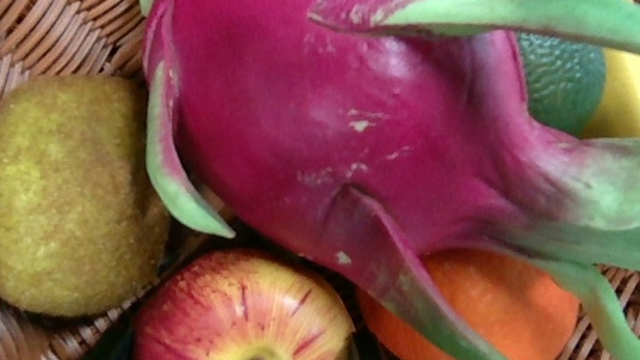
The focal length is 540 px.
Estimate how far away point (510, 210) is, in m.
0.135
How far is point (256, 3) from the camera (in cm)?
12.5
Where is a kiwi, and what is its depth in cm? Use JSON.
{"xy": [69, 215], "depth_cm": 13.4}
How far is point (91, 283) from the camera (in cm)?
13.9
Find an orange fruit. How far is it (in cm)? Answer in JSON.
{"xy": [504, 297], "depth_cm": 16.2}
